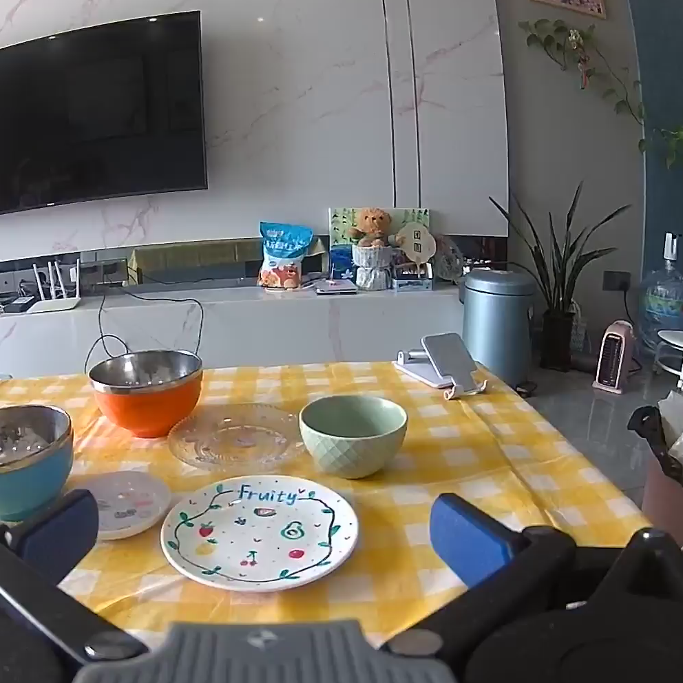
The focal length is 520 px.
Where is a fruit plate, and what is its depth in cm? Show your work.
Pixel: (257, 532)
Edge pixels: (160, 533), (357, 533)
Apparent size = 357 - 160 = 197 px
Actual size ≈ 14.7 cm
Distance from the camera = focal length × actual size / apparent size = 520 × 14.7 / 197 = 38.8 cm
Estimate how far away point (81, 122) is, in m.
1.681
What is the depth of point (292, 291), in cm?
185.1
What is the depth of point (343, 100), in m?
1.748
